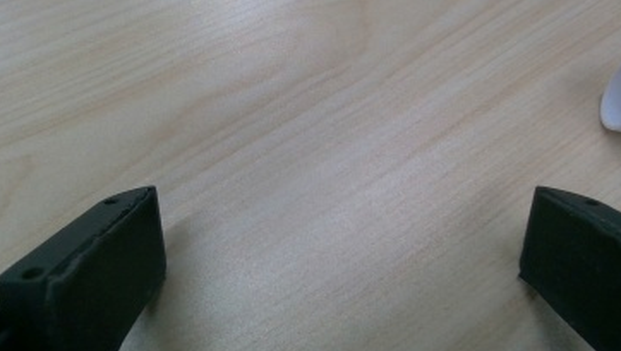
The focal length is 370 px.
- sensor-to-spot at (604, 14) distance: 6 in
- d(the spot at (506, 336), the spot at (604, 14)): 5 in
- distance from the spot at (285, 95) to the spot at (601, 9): 5 in
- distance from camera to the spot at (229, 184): 4 in
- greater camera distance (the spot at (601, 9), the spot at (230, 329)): The spot at (601, 9)
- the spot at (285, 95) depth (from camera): 5 in
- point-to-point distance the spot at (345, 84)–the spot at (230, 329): 3 in
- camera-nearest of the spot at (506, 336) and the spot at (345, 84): The spot at (506, 336)
